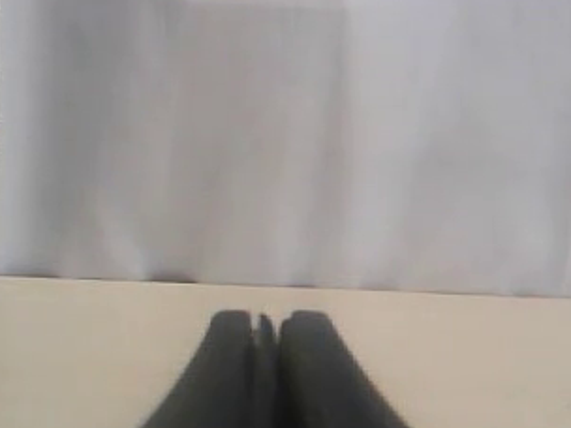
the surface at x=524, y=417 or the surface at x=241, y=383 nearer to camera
the surface at x=241, y=383

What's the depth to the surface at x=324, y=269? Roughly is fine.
approx. 28 inches

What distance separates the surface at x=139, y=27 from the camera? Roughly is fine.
approx. 25 inches

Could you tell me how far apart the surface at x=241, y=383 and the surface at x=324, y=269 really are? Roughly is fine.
approx. 24 inches

